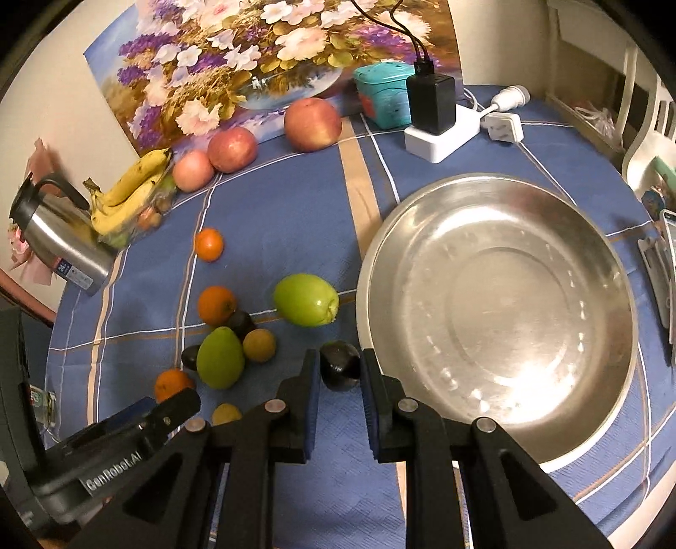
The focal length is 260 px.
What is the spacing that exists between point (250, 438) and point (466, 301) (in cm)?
17.1

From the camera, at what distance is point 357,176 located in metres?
0.258

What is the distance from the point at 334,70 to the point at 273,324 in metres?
0.367

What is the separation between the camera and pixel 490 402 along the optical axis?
0.141 metres

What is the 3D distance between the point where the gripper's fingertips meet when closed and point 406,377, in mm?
54

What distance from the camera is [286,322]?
20.7 centimetres

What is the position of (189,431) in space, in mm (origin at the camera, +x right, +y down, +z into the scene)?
(-44, 43, 60)

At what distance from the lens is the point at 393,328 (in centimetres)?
17.2

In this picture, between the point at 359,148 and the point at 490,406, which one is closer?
the point at 490,406

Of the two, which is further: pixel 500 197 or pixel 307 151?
pixel 307 151

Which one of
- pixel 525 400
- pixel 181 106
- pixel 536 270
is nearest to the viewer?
pixel 525 400

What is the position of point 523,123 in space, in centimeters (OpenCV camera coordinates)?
(28.6, -25.6, 25.7)

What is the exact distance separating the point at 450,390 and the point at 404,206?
0.140 meters

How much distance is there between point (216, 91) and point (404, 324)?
1.390 feet

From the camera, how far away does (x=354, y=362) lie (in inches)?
4.71

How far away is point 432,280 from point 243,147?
0.309 metres

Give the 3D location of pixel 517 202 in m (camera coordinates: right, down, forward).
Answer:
(0.163, -0.079, 0.183)

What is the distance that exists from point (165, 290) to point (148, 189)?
0.621 ft

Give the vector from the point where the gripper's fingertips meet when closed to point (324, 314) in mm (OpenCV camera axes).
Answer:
(-9, -20, 48)

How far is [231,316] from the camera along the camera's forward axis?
201 mm

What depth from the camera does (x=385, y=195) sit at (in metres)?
0.235

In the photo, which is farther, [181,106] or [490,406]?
[181,106]

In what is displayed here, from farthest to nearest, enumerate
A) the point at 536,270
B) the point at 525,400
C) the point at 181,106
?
1. the point at 181,106
2. the point at 536,270
3. the point at 525,400

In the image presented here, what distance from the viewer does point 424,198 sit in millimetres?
192

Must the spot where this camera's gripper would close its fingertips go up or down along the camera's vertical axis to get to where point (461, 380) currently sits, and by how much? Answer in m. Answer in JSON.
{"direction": "down", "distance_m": 0.025}

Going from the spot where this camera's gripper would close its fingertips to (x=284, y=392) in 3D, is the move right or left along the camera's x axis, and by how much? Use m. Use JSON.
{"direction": "left", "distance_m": 0.020}

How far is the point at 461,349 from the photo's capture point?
0.164 meters
